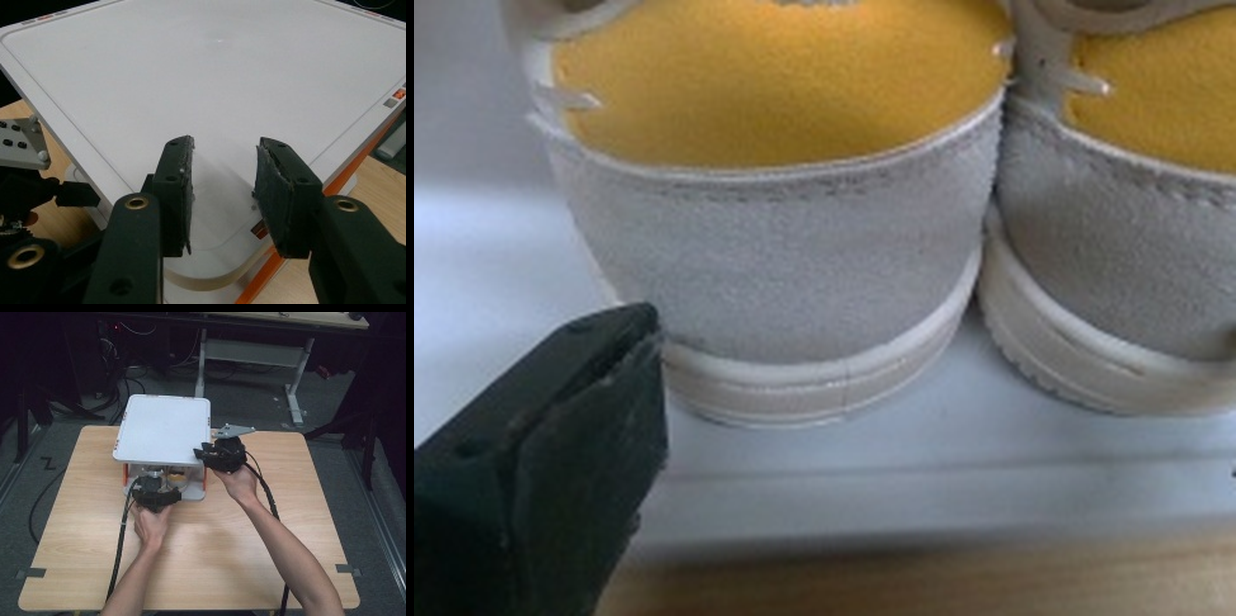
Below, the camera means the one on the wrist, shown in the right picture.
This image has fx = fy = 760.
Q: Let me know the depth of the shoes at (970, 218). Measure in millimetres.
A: Roughly 84 millimetres.
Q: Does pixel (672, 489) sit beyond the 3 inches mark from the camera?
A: Yes.
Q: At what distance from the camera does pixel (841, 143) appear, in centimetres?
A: Roughly 6.7 centimetres.
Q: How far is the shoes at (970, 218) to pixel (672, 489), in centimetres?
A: Roughly 6.1 centimetres.
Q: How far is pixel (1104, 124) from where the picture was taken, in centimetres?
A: Roughly 7.2 centimetres.
